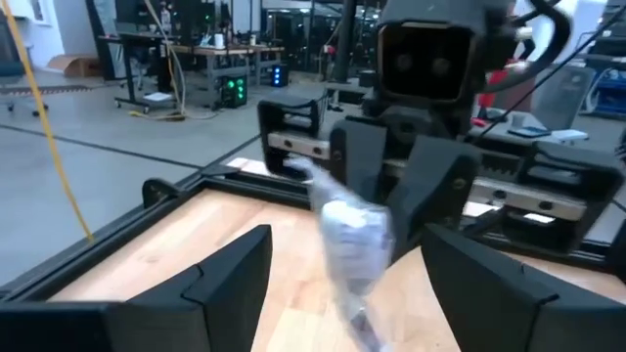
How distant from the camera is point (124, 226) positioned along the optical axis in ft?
1.521

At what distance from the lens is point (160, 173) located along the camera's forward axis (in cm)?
266.3

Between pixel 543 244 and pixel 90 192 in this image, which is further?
pixel 90 192

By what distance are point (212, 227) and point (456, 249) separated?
1.555 feet

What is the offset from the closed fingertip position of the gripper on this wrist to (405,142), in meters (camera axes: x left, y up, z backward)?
(-0.039, 0.039, -0.065)

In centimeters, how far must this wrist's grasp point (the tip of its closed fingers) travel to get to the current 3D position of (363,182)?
4.5

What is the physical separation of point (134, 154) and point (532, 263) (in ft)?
10.730

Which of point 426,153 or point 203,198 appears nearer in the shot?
point 426,153

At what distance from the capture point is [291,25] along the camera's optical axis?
217.64 inches

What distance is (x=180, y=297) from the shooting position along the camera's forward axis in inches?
2.33

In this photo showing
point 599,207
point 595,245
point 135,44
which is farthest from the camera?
point 135,44

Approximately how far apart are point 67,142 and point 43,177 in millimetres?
860

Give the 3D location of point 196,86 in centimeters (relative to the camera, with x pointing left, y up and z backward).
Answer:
(185.1, 143.5, -489.6)

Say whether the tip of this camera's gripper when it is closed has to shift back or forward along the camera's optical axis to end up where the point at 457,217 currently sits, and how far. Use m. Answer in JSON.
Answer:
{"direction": "forward", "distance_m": 0.047}

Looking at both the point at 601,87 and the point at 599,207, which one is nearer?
the point at 599,207

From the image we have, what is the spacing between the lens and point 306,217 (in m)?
0.564

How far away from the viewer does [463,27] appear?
140mm

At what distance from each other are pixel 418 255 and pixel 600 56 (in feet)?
18.505

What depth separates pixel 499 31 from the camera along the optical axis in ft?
0.493

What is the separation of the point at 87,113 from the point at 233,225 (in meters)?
4.563

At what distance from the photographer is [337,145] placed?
0.551 feet

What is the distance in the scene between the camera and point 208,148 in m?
3.328

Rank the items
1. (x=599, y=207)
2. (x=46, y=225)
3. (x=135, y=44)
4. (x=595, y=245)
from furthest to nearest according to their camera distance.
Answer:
(x=135, y=44) > (x=46, y=225) > (x=595, y=245) > (x=599, y=207)

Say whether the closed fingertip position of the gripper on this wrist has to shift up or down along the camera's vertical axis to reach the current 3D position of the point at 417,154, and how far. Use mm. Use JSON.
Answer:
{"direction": "up", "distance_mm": 30}

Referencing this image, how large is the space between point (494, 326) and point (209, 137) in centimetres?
380.1

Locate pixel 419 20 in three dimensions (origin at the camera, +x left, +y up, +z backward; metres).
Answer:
(-0.049, 0.074, -0.147)

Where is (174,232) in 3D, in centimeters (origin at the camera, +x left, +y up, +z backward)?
(21.8, -8.2, -48.8)
